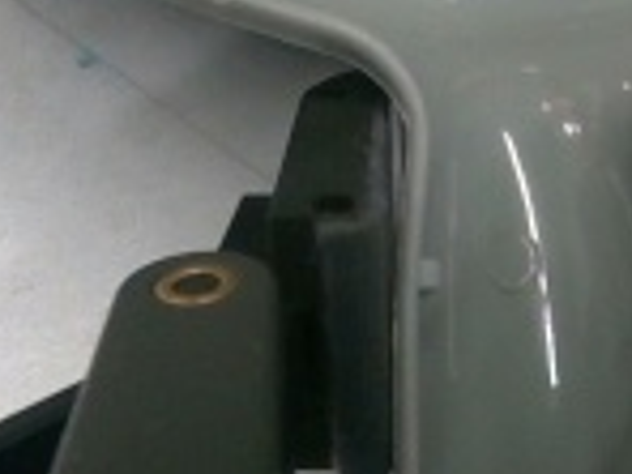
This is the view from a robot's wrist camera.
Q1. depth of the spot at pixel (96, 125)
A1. The spot at pixel (96, 125) sits 5.0 inches from the camera.

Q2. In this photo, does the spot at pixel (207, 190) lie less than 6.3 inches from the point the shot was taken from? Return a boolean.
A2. true

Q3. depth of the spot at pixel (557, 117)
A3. From the viewpoint of this photo, the spot at pixel (557, 117) is 3.9 inches away.

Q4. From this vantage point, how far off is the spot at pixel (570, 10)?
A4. The distance from the camera to the spot at pixel (570, 10) is 4.8 inches.

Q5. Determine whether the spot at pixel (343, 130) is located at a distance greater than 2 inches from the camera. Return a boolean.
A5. true

